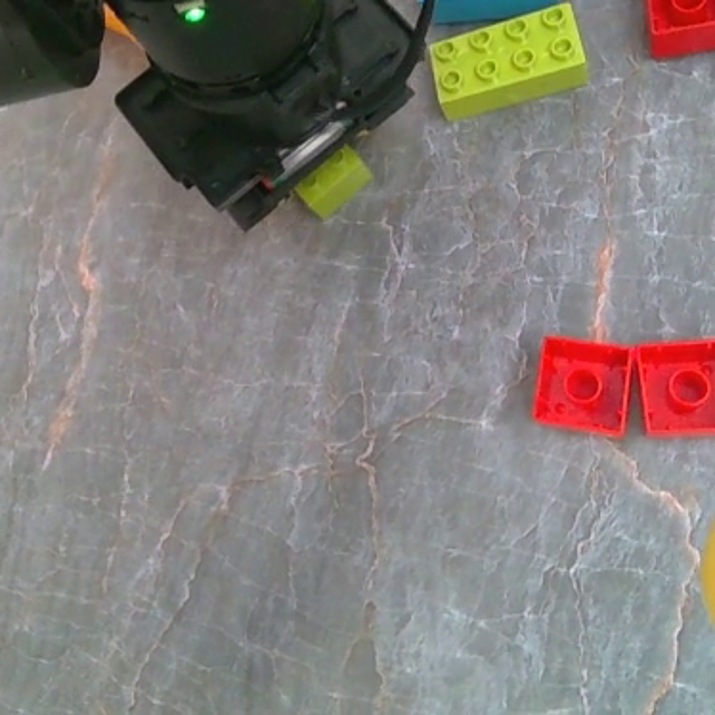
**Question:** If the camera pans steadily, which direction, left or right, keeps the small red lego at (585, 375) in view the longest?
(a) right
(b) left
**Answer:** a

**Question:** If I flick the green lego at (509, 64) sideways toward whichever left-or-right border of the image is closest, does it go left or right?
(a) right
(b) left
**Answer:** a

